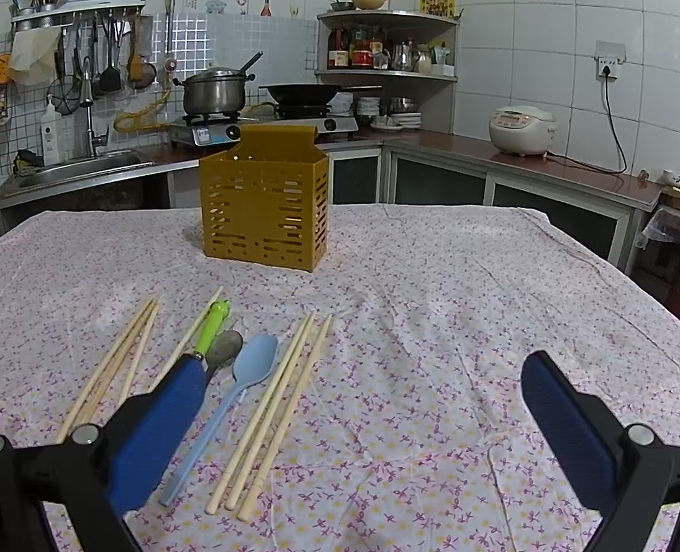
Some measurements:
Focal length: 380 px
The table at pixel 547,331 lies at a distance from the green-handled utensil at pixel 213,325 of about 327 mm.
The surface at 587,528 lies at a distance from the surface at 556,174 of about 1143 mm.
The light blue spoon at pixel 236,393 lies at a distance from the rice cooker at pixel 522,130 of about 1406 mm.
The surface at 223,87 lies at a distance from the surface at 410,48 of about 1030 mm.
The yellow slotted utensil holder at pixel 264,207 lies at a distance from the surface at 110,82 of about 1240 mm.
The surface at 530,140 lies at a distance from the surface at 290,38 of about 1285 mm.
